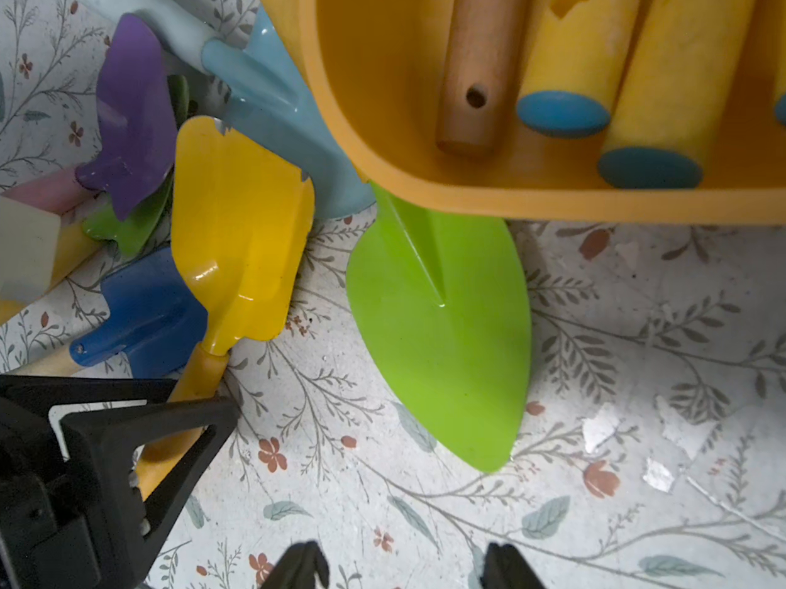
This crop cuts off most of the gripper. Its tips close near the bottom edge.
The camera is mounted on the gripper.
What's the horizontal offset of the green trowel @ (441, 335) from the tool tip in this view?
Answer: Right: 0.014m.
Determine the axial distance between the fingertips and the green trowel @ (441, 335).
A: 0.050m
B: 0.089m
Answer: B
vertical offset, wrist-cam image, gripper line to the green trowel @ (441, 335)
Answer: Up: 0.008m.
